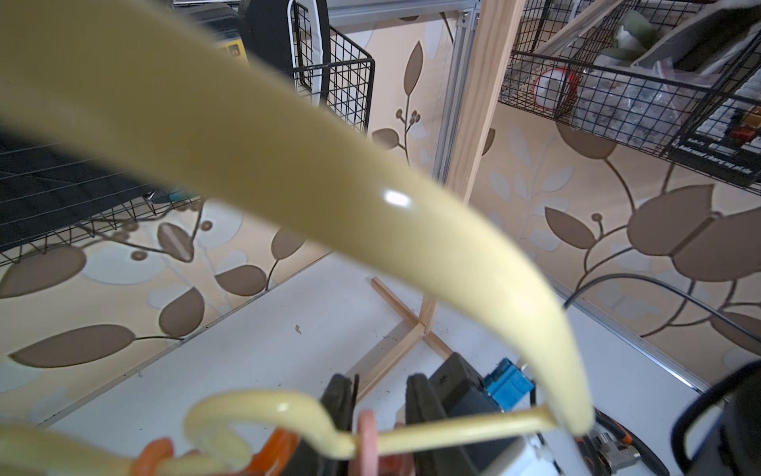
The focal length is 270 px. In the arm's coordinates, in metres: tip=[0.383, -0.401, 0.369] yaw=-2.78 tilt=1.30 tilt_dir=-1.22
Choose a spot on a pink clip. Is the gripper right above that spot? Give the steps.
Pink clip: pixel (366, 429)
Spot straight below the gripper: (380, 387)
Offset right in the image ≈ -0.004 m
Offset up in the image ≈ -0.018 m
Image right, in the arm's axes = (cos(yaw), sin(yaw)) = (cos(-2.78), sin(-2.78)) = (-0.935, -0.354)
Image up, in the arm's axes = (-sin(yaw), cos(yaw)) = (0.354, -0.935)
Move = offset right × image right + offset up × image up = -0.004 × (-0.935, -0.354) + (-0.018) × (0.354, -0.935) = (-0.003, 0.018) m
New position = tip + move = (0.383, -0.401) + (-0.003, 0.018) = (0.380, -0.383) m
Length of the move = √((-0.003)² + 0.018²) = 0.018 m
Lined up (within 0.02 m)? 0.018 < 0.02, so yes
